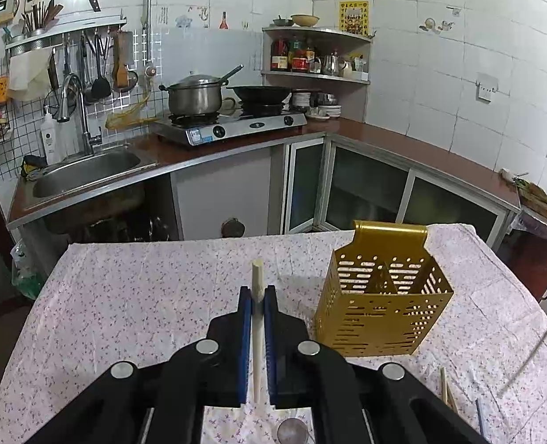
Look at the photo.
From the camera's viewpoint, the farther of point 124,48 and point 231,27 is point 231,27.
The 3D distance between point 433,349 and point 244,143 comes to 103.4 cm.
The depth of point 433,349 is 34.2 cm.
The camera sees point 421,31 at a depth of 125.7 cm.
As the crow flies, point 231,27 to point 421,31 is 123.4 cm.
